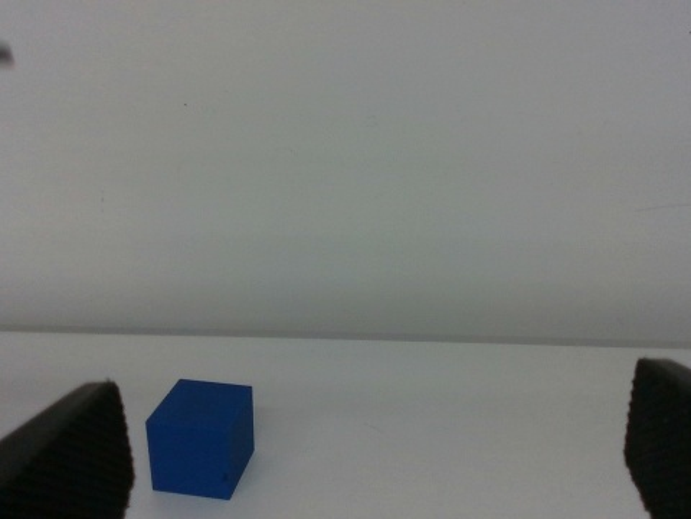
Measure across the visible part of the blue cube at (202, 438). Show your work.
Actual size ≈ 7.0 cm
Endpoints: (147, 433), (252, 444)
Size in pixels = √((252 - 147)² + (444 - 433)²) = 106 px
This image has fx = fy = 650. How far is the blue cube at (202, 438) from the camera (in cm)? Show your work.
Distance from the camera = focal length × actual size / size in pixels = 650 × 7.0 / 106 = 42.9 cm
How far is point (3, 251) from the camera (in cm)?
63.0
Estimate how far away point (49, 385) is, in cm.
52.5
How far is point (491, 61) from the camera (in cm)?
55.8
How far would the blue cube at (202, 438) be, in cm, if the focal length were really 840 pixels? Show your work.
Distance from the camera = focal length × actual size / size in pixels = 840 × 7.0 / 106 = 55.5 cm
